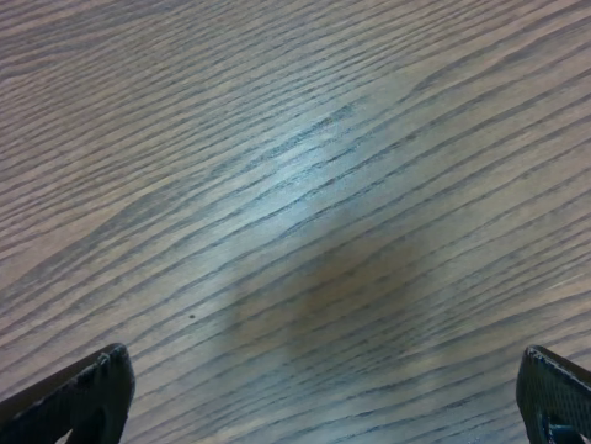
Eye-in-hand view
Input: the camera and the spot at pixel (408, 336) less than 10 cm apart? True or false?
Output: False
Input: How much distance lies between the spot at pixel (424, 90) and the spot at pixel (539, 401), point to point in cm? Number only.
Output: 14.4
Input: Check whether the distance from the camera to the spot at pixel (246, 281) is below 10 cm. True or false?
Output: False
Input: From this vantage point, how far off is the spot at pixel (383, 275) in cm? Number only.
Output: 18.6
Input: Which is farther from the spot the photo was taken from, the spot at pixel (539, 401) or the spot at pixel (136, 417)?
Output: spot at pixel (136, 417)
Input: Need depth of the spot at pixel (446, 100) from the camera. [cm] Number only.
Output: 18.3
